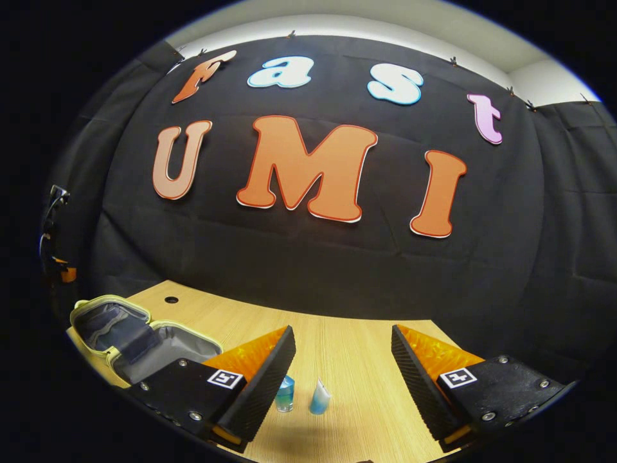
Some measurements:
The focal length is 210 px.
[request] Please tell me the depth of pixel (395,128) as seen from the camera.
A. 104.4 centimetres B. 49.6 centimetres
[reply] B
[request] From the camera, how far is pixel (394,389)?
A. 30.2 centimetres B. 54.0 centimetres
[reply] A
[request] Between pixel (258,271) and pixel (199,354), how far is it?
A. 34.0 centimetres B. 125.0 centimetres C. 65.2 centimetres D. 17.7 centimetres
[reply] A
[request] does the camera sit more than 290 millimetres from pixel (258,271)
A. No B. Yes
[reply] B
